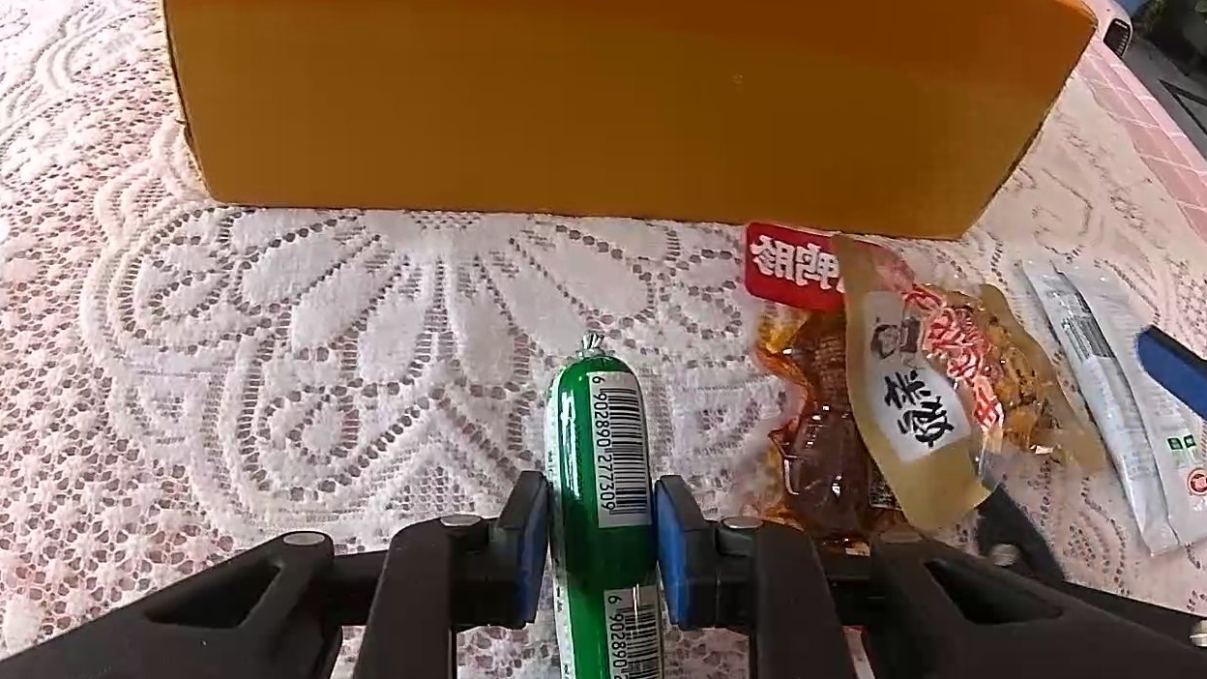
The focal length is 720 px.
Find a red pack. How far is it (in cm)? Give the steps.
Pixel: (790, 264)
Edges: (744, 259), (840, 275)
Span in pixels = sqrt((840 - 744)^2 + (275 - 259)^2) = 97 px
Real span ≈ 3.2 cm
Depth = focal length * real span / span in pixels = 720 * 3.2 / 97 = 23.8 cm
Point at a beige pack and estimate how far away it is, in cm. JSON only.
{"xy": [916, 422], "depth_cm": 19.2}
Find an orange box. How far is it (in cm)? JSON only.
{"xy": [606, 62], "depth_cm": 18.9}
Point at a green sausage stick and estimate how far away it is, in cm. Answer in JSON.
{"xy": [602, 439], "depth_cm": 13.7}
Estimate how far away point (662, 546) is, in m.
0.127
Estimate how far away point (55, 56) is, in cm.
25.1
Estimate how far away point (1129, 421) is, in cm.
21.7
